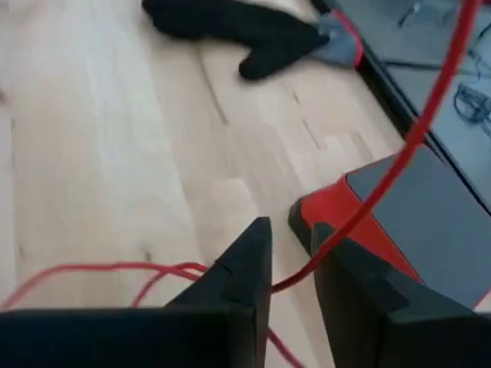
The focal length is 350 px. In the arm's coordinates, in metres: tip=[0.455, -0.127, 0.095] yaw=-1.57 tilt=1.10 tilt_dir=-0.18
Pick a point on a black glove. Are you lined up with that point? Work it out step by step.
Black glove: pixel (194, 14)
Spot straight below the gripper: (217, 328)
Gap right in the image: about -0.049 m
Gap up in the image: about 0.247 m
Image right, in the arm's axes = (cos(yaw), sin(yaw)) = (cos(-1.57), sin(-1.57)) = (0.001, -1.000)
Image up, in the arm's axes = (-sin(yaw), cos(yaw)) = (1.000, 0.001)
Move = gap right * image right + gap up * image up = -0.049 * (0.001, -1.000) + 0.247 * (1.000, 0.001) = (0.247, 0.049) m
Goal = tip + move = (0.455, -0.127) + (0.247, 0.049) = (0.702, -0.078) m
Length of the move = sqrt(0.247^2 + 0.049^2) = 0.252 m
Lined up (within 0.02 m)? 0.252 >= 0.02, so no
